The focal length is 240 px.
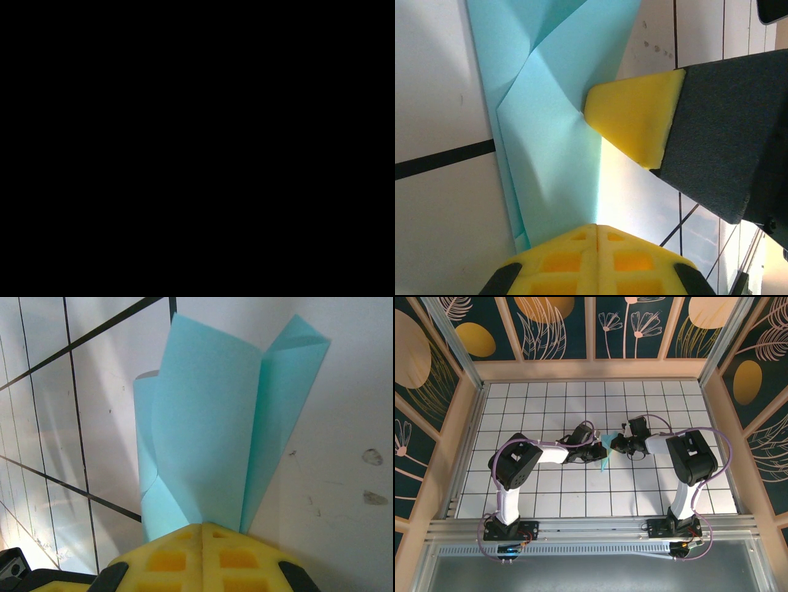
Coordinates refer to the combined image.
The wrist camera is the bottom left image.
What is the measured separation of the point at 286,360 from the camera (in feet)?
0.212

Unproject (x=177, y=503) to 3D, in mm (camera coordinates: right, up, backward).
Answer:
(-8, -23, -101)

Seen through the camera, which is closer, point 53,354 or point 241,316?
point 241,316

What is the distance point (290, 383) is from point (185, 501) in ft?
0.193

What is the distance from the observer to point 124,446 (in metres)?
0.127

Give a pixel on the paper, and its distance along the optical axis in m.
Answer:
(209,438), 0.082 m

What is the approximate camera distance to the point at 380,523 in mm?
55

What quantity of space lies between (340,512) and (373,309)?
4.7 cm

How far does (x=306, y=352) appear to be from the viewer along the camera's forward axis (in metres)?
0.061

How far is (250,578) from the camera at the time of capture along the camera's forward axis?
0.189ft

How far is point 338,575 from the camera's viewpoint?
6.3 centimetres

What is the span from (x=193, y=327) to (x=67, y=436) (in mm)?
143

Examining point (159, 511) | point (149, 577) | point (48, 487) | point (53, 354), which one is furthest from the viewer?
point (48, 487)

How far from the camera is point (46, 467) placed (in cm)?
23.3

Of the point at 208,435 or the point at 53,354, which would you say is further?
the point at 53,354

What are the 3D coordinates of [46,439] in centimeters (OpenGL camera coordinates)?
(-13.8, 0.7, -22.0)

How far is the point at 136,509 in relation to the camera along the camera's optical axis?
12.9 cm

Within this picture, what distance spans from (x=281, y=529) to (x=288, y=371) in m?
0.046
